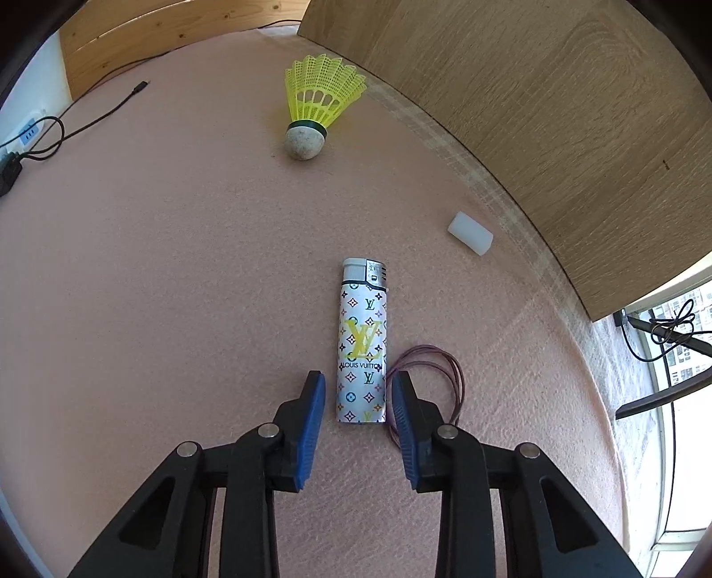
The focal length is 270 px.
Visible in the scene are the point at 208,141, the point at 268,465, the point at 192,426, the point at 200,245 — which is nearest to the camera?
the point at 268,465

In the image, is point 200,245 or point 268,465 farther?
point 200,245

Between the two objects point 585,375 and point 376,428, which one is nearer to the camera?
point 376,428

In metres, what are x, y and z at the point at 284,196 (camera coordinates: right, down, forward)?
(-0.045, -0.069, 0.155)

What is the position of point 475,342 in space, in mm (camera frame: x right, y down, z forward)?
(72, 21, 156)

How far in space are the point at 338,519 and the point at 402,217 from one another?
0.182m

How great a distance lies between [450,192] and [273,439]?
20.3 centimetres

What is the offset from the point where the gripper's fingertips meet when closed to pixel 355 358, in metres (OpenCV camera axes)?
(-0.002, -0.014, -0.007)

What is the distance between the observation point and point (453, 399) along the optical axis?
0.141 meters

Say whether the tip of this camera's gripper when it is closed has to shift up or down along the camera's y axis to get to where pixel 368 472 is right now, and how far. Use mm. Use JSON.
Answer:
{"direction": "down", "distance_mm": 45}

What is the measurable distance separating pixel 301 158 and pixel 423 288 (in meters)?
0.119

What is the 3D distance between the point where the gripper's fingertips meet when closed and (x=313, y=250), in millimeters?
75

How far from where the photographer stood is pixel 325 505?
109 mm

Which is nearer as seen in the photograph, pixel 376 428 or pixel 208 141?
pixel 376 428

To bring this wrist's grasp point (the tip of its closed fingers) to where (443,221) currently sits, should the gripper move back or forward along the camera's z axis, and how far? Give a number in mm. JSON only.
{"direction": "forward", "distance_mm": 51}

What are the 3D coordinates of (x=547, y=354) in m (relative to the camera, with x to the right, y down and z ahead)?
(0.143, 0.034, 0.170)

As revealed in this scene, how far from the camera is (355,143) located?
0.186m

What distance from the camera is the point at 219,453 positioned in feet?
0.228

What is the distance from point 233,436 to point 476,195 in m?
0.240

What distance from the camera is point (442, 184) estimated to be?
19.5 cm

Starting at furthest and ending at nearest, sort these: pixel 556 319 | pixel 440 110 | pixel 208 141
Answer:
pixel 440 110 → pixel 556 319 → pixel 208 141

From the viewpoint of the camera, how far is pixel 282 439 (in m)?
0.074

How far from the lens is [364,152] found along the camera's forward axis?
7.30 inches

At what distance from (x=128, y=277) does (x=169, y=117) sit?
163 millimetres

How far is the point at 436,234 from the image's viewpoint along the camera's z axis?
0.174m

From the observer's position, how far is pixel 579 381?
0.172 metres

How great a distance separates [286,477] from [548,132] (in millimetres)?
292
